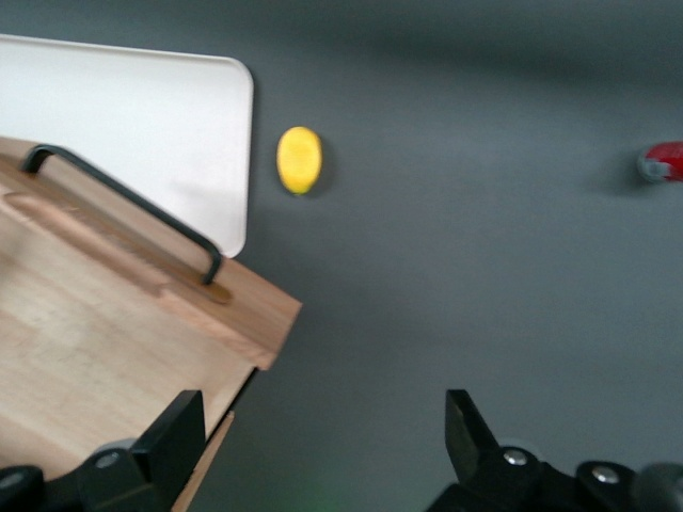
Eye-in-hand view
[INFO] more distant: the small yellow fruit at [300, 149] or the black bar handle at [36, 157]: small yellow fruit
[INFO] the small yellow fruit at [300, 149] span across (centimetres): 5.7
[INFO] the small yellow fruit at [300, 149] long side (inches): 3.3
